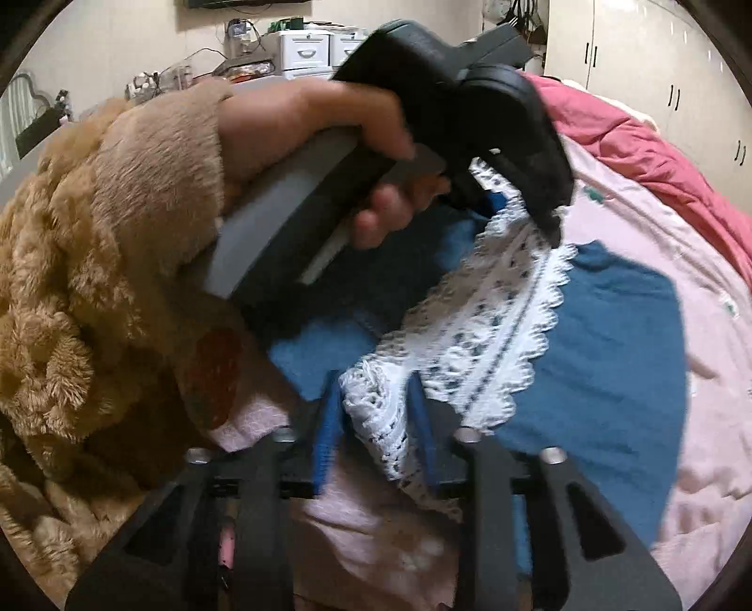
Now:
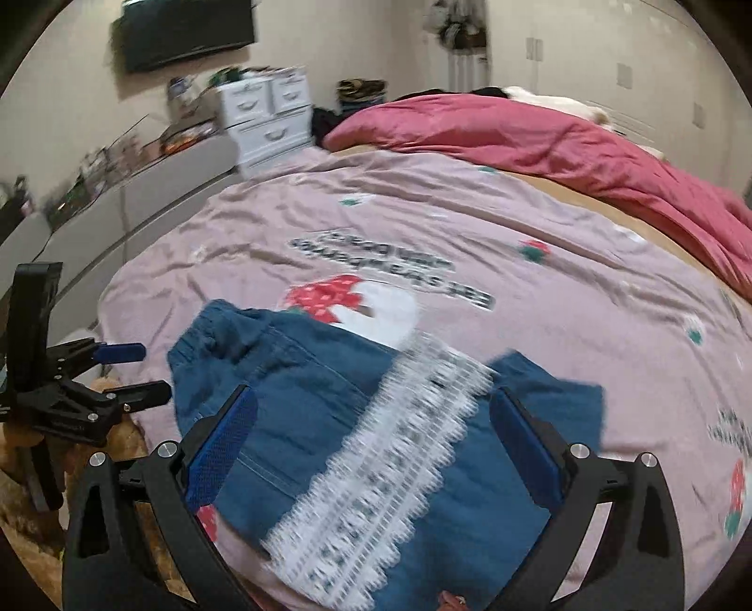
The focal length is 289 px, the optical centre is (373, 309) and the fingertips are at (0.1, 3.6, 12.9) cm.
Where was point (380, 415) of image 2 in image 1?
[475, 266]
